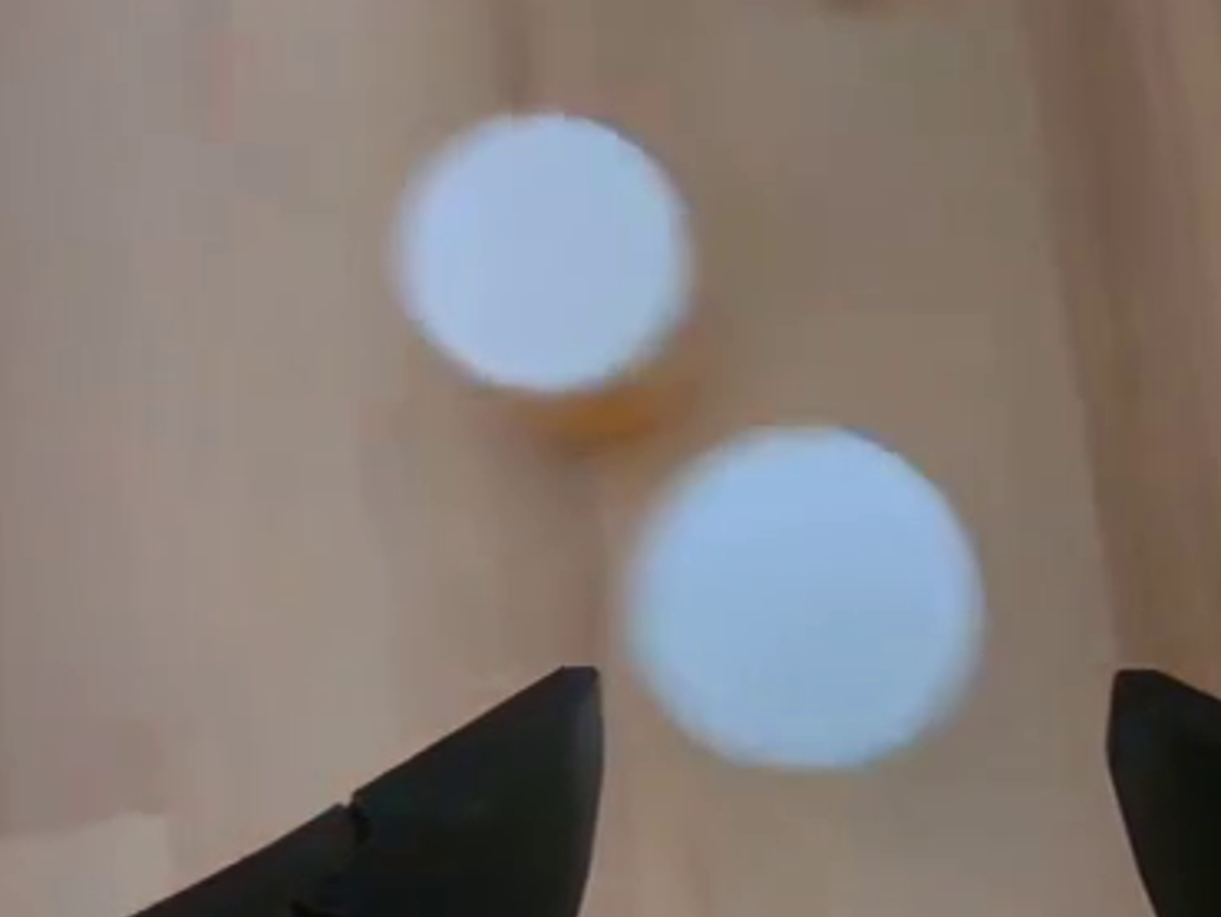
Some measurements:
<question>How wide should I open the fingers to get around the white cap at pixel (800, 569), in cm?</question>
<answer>4.5 cm</answer>
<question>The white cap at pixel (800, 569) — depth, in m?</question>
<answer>0.137 m</answer>
